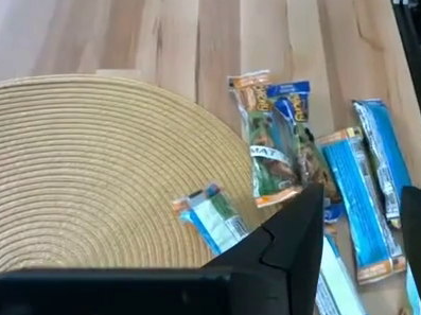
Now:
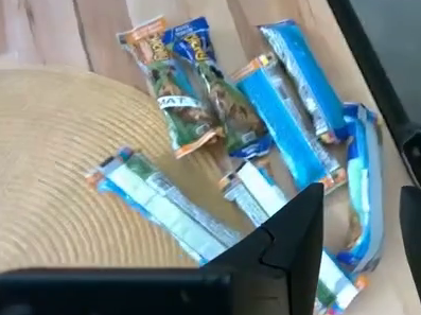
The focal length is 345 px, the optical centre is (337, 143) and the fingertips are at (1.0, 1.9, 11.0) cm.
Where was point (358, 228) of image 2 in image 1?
out of view
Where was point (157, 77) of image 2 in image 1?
[256, 126]
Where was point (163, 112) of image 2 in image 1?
[252, 159]
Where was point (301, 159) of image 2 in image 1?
[368, 237]
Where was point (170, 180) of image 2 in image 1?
[246, 227]
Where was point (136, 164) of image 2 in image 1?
[219, 203]
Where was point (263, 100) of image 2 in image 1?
[344, 171]
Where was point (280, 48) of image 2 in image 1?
[369, 126]
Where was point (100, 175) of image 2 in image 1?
[186, 205]
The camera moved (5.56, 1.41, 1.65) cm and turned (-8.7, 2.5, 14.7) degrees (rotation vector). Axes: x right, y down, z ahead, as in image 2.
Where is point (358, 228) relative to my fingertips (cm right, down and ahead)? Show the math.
Same point in image 1: out of view, so can't triangulate
Depth by eye ≈ 26.5 cm
Right of the camera = (x − centre x) × depth / focal length = (358 − 337) × 26.5 / 345 = 1.6 cm
Down from the camera = (y − centre y) × depth / focal length = (228 − 143) × 26.5 / 345 = 6.5 cm
From the fingertips = (right, down, depth) − fingertips = (1.6, 6.5, 26.5) − (1.0, 1.9, 11.0) = (0.6, 4.6, 15.5) cm
Between the fingers? no
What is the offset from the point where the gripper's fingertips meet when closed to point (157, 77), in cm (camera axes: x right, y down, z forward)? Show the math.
Same point in image 1: (256, 126)
Lens distortion: small
Corrected for the turn = (256, 126) rotated by (8.7, -2.5, -14.7) degrees = (230, 97)
Shift in x = 230 − 157 = 73 px
Pixels from centre = 230 − 337 = -107 px
Depth = (focal length × move right − pixels from centre × move ahead) / shift = (345 × 5.56 − (-107) × 1.65) / 73 = (1918.2 − (-176.55)) / 73 = 2094.75 / 73 = 28.7 cm
Right of the camera ≈ -15.1 cm
Down from the camera ≈ -5.5 cm
From the fingertips = (right, down, depth) − fingertips = (-15.1, -5.5, 28.7) − (1.0, 1.9, 11.0) = (-16.1, -7.4, 17.7) cm
Between the fingers? no
